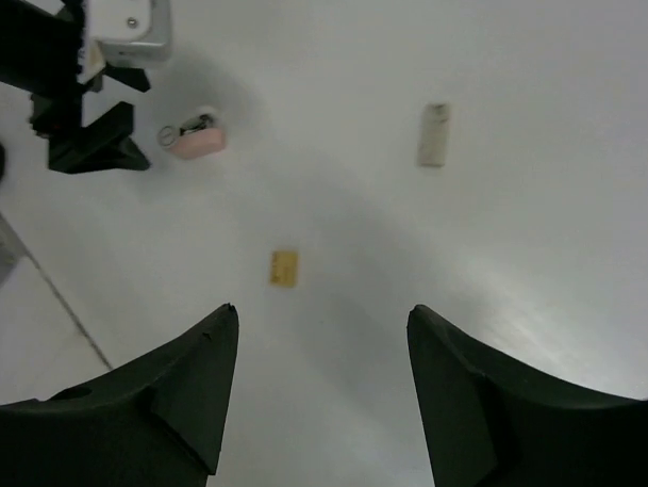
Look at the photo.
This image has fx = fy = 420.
In three-dimensional space, how far apart are point [425, 120] and point [374, 356]?

21.0 centimeters

What distance separates point [471, 136] from the camera?

35.8 centimeters

For point [252, 47] and point [299, 453], how much farther from the camera is the first?

7.5 centimeters

Let me know the depth of point [14, 152].

54.1 centimeters

So how far away from us is point [425, 120] in this picture?

36.9 centimeters

